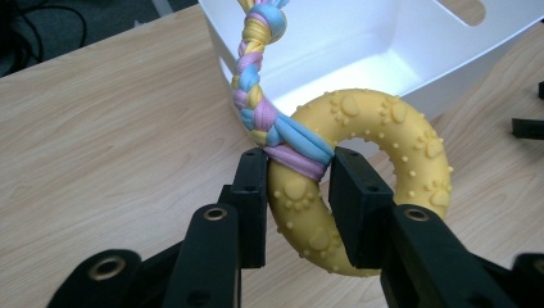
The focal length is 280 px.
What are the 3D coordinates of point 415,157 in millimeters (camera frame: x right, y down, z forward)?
(44, 1, 85)

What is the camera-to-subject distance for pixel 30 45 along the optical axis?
4.179ft

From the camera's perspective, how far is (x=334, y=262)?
0.281ft

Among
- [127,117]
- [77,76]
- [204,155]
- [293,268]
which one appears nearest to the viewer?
[293,268]

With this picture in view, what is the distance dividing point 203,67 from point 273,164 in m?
0.33

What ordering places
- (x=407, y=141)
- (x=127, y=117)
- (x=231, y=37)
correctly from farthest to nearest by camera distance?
(x=127, y=117), (x=231, y=37), (x=407, y=141)

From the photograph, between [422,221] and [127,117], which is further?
[127,117]

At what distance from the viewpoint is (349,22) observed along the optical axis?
1.221 feet

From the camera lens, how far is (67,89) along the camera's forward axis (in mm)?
362

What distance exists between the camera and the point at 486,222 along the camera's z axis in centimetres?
29.2

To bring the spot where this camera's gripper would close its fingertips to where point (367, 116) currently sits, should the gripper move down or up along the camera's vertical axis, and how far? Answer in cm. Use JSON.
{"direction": "up", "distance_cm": 1.9}

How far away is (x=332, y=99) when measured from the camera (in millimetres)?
87

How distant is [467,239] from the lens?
28.4 cm

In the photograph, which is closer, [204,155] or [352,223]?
[352,223]

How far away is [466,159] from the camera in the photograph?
0.32 meters

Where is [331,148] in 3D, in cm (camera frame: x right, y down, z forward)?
(1.8, -0.2, 8.6)

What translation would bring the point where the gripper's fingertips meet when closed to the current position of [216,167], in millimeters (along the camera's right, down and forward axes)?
(-73, 7, 203)

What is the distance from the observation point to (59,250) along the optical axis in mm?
277

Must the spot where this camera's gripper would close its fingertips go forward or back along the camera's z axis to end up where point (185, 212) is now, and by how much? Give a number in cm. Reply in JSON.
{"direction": "forward", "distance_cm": 18.1}

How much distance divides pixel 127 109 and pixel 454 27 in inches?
15.53

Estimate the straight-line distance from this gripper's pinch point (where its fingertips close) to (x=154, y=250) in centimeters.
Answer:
22.6

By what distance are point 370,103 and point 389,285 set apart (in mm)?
51

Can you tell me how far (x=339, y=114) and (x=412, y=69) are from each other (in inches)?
13.67

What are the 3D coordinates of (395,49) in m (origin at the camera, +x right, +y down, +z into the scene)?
(0.171, -0.145, 0.383)

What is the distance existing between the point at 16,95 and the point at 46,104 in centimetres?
4.6

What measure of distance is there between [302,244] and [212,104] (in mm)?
294

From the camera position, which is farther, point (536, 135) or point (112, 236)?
point (536, 135)
